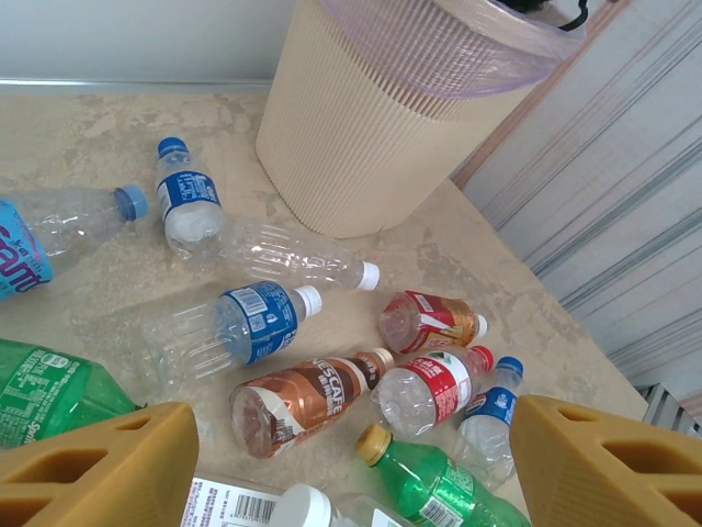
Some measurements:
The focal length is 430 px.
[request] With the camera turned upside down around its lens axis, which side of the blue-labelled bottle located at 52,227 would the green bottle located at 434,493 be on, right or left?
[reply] left
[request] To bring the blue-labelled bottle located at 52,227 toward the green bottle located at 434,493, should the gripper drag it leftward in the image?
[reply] no
